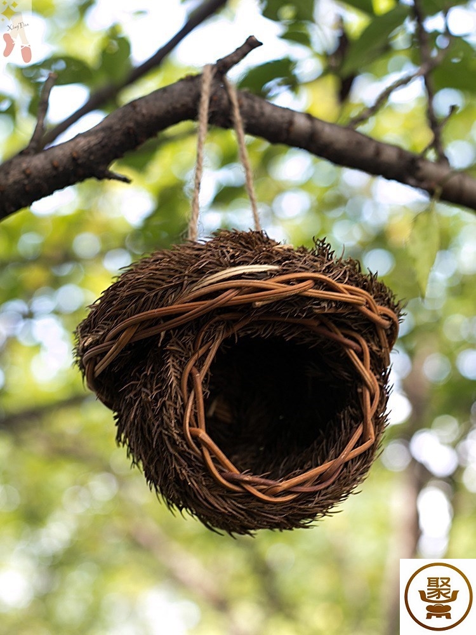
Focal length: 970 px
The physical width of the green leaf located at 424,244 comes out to 16 millimetres.
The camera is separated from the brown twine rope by 436 millimetres.
